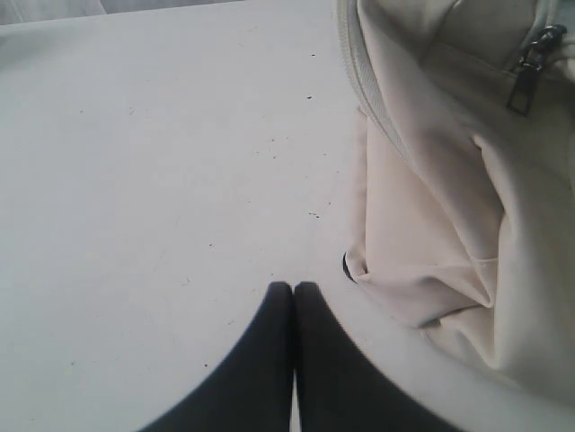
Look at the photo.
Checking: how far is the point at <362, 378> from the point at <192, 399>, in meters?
0.027 m.
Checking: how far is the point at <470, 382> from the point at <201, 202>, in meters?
0.208 m.
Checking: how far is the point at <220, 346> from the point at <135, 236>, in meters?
0.114 m.
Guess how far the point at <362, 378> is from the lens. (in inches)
2.9 in.
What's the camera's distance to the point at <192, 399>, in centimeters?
6.8 cm.
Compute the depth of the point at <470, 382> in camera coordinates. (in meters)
0.209 m.
